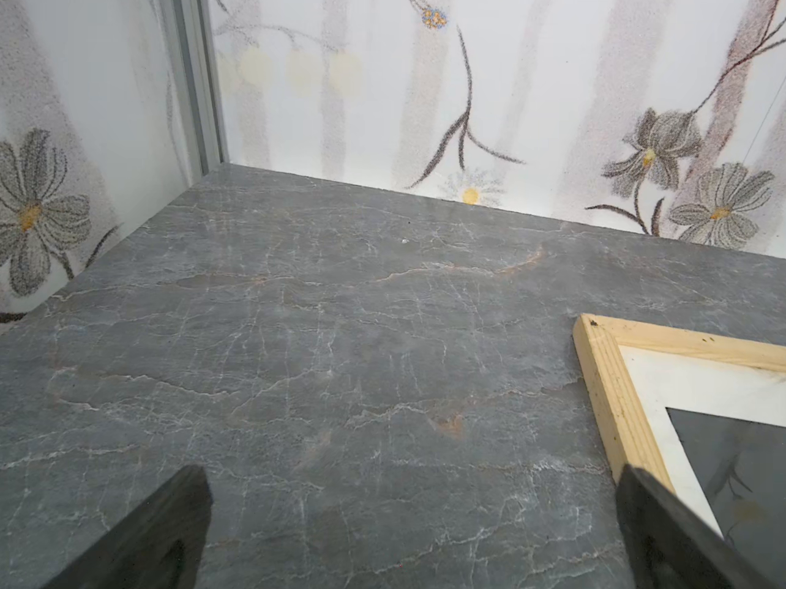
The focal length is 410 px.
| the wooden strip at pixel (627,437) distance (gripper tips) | 182 mm |
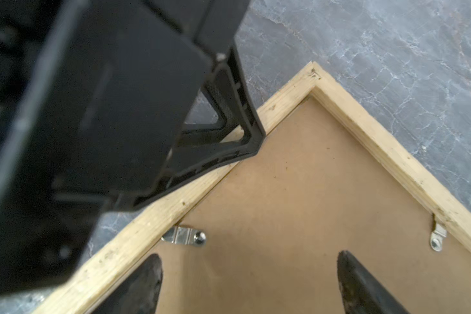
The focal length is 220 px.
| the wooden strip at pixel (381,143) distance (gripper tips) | 111 mm |
